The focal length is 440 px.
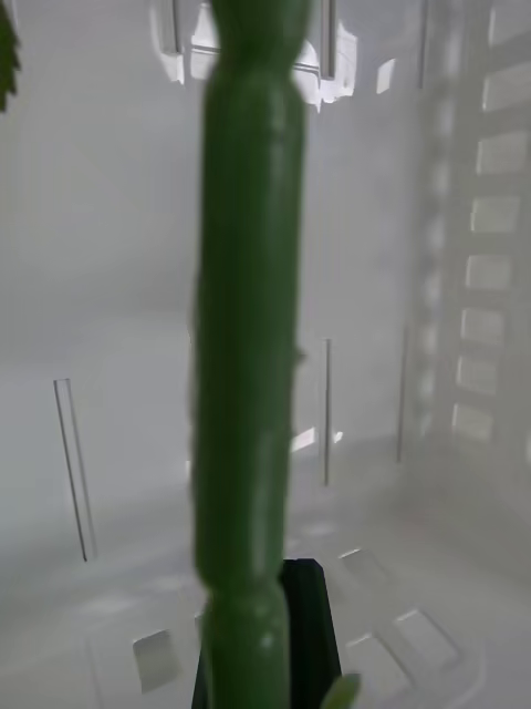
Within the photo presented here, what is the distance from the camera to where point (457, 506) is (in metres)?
0.227

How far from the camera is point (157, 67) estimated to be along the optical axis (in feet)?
0.459

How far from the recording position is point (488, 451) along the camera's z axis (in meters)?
0.212

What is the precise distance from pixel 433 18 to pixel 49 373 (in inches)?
8.17

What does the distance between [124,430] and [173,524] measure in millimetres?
48

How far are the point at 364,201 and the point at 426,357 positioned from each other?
86 mm

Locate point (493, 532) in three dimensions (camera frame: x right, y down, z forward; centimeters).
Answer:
(11.5, 8.7, 21.2)

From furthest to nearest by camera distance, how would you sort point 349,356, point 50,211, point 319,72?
point 349,356, point 319,72, point 50,211

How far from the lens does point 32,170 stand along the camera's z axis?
0.430 feet

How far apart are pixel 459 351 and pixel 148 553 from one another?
17.1cm

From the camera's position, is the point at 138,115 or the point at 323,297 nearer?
the point at 138,115

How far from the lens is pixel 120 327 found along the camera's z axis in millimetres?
152

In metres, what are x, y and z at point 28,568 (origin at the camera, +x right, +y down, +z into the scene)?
(-0.085, 0.078, 0.158)

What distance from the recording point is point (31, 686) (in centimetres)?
15.9

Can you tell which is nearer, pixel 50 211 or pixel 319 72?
pixel 50 211

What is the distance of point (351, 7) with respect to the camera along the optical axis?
163 millimetres

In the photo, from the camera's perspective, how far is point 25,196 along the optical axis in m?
0.132
